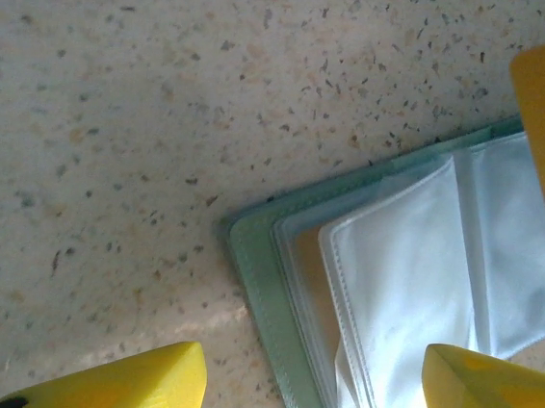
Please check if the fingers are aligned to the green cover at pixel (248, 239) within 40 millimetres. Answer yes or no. Yes.
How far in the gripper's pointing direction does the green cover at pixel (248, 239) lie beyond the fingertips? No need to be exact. Roughly 3 centimetres ahead of the tips.
